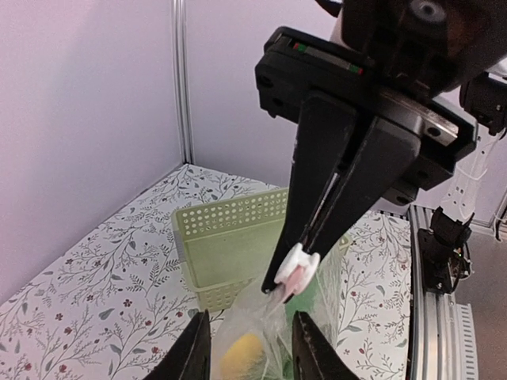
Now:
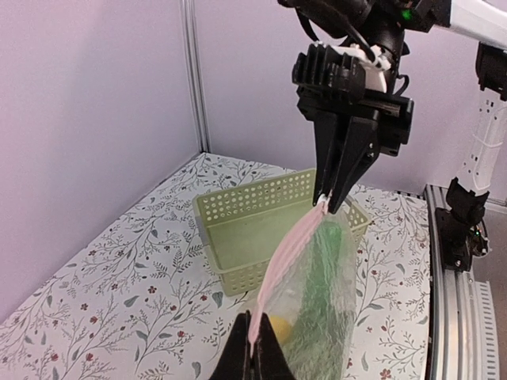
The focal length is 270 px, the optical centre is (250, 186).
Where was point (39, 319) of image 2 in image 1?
[13, 326]
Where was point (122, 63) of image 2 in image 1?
[108, 69]
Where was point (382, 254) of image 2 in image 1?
[362, 275]
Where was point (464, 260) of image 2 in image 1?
[446, 282]
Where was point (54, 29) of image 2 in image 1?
[41, 30]
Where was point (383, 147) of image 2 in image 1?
moved
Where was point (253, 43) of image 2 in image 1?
[242, 56]
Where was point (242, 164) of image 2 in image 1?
[225, 177]
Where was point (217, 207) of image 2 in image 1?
[196, 221]
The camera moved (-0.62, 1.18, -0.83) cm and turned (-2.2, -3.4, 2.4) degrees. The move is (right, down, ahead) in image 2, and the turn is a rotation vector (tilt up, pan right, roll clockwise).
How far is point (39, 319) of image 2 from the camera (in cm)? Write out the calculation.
Same point in image 1: (13, 326)
Lens distortion: too large to triangulate
Estimated depth ≈ 36.7 cm
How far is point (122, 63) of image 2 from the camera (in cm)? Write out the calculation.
Same point in image 1: (108, 69)
Lens distortion: too large to triangulate
Estimated depth ≈ 55.3 cm
